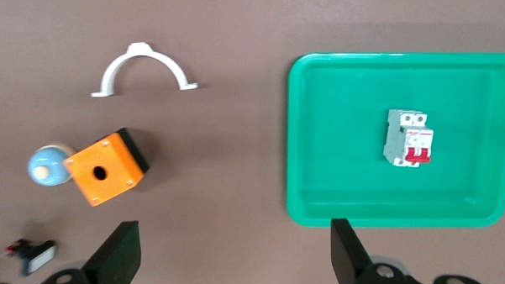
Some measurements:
relative position of the green tray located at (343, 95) wrt fingertips in gripper coords
No need to be exact. -> Right: 14 cm, up: 4 cm, forward: 32 cm
What's the distance from the claw tips to the white circuit breaker located at (408, 143)? No need to be exact. -> Roughly 34 cm
